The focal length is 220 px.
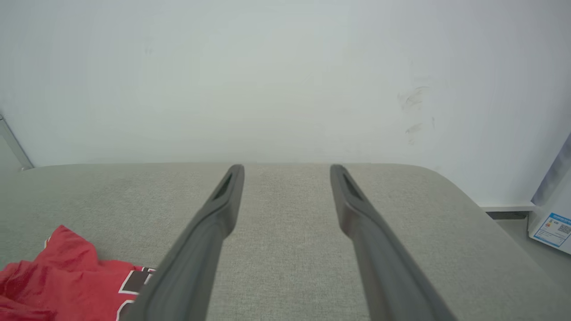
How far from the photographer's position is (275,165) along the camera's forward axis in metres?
0.506

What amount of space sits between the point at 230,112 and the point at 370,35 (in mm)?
432

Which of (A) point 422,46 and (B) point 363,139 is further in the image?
(B) point 363,139

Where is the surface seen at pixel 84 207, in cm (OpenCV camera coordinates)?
(-35.1, 8.8, 37.1)

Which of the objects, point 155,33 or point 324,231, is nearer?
point 324,231

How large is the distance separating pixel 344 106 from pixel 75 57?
80.6cm

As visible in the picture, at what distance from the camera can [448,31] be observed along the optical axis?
0.530 meters

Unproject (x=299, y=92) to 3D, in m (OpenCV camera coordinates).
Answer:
(0.040, -0.187, 0.622)

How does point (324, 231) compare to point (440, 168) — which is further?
point (440, 168)

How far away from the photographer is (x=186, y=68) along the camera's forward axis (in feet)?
2.014

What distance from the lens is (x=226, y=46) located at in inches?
22.90

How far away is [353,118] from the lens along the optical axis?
64.6 cm

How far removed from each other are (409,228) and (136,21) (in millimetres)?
787

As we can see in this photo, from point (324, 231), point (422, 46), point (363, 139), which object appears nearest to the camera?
point (324, 231)

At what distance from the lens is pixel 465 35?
53.1 centimetres

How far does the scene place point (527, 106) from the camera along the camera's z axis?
0.589 meters

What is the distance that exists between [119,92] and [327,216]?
718 mm

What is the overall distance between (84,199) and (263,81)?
0.483 metres

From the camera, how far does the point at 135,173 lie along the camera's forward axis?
0.491 metres

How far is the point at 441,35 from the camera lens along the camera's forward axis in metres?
0.536

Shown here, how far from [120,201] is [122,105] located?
1.421 feet

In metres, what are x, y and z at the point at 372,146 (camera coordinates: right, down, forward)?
(0.271, -0.035, 0.680)

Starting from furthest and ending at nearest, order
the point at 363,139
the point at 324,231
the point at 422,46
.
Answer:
1. the point at 363,139
2. the point at 422,46
3. the point at 324,231
